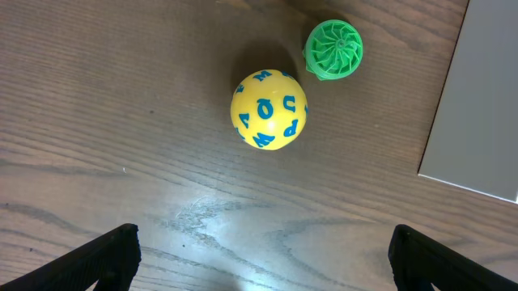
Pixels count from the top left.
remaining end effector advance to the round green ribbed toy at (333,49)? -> 6.7 inches
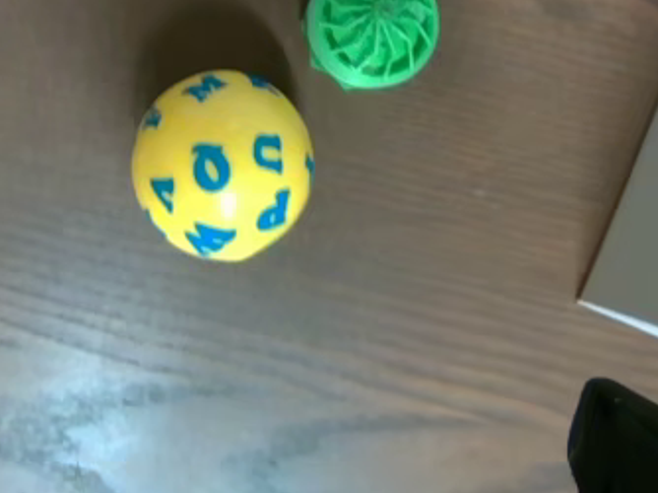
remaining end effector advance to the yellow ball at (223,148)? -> 4.5 inches
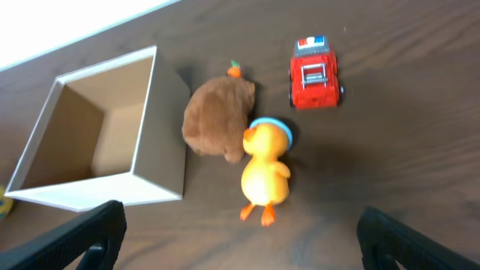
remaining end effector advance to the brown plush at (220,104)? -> 7.8 inches
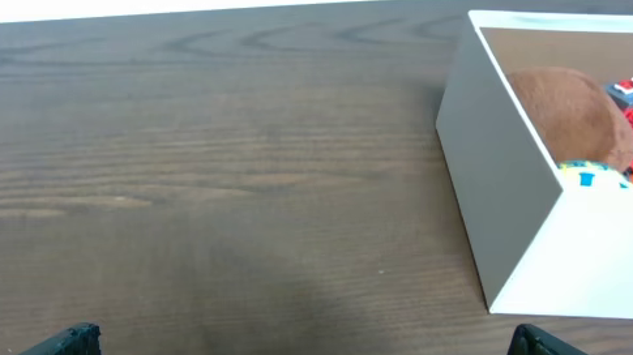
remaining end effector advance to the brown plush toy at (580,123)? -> 6.7 inches
